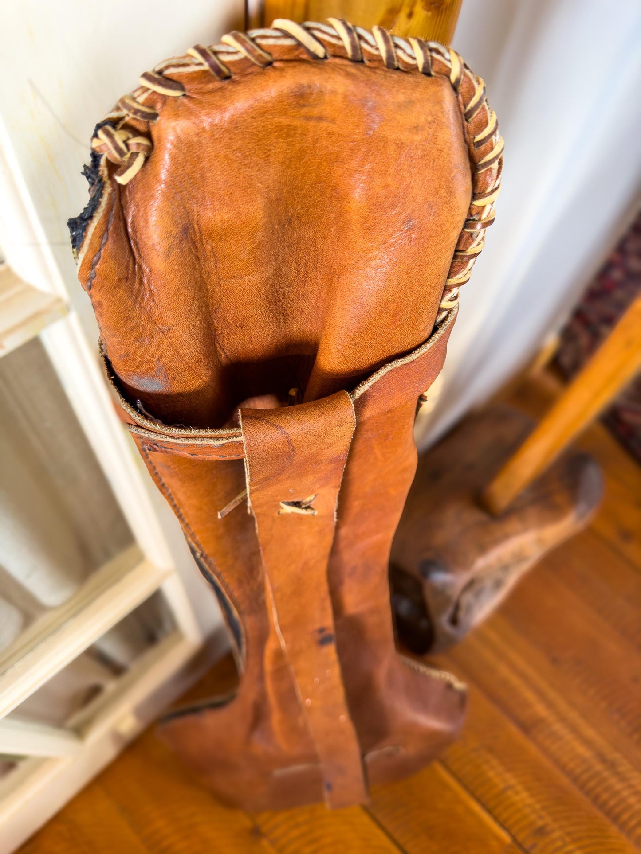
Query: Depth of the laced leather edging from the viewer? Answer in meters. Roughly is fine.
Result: 0.40 m
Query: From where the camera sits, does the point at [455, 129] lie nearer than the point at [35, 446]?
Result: Yes
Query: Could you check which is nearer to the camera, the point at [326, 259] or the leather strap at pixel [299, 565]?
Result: The point at [326, 259]
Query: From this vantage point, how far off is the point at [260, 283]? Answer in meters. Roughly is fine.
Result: 0.49 m
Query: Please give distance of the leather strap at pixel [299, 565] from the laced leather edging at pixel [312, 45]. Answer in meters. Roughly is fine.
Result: 0.35 m
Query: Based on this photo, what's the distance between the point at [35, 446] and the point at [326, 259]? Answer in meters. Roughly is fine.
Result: 0.31 m
